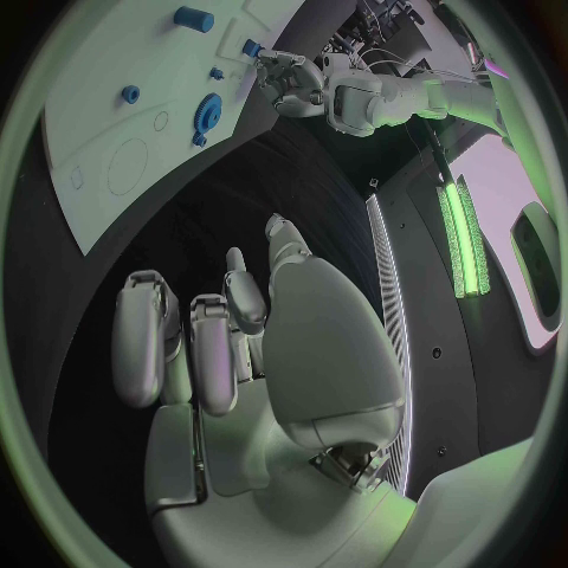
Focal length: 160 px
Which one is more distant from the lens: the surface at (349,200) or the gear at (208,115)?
Comparing the gear at (208,115) and the surface at (349,200), the more distant object is the surface at (349,200).
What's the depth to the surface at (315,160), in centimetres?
The depth of the surface at (315,160) is 171.4 centimetres.
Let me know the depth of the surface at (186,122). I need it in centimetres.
The surface at (186,122) is at a depth of 17.7 centimetres.
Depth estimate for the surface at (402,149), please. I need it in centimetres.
Relative to the camera, the surface at (402,149) sits at a depth of 169.3 centimetres.
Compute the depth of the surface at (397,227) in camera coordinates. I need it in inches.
The surface at (397,227) appears at a camera distance of 64.1 inches.
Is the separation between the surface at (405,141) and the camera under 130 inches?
Yep
